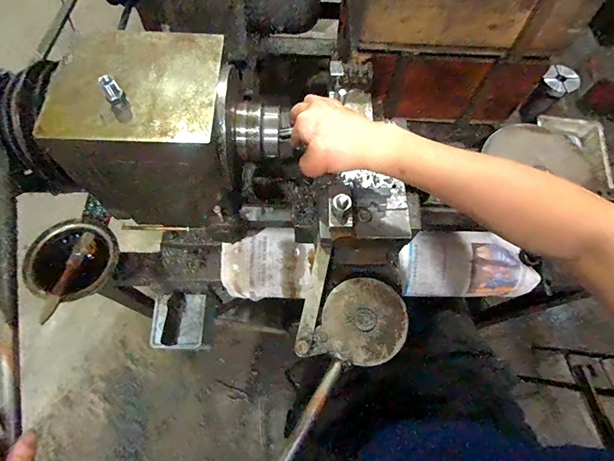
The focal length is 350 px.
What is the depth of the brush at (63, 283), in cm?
54.9
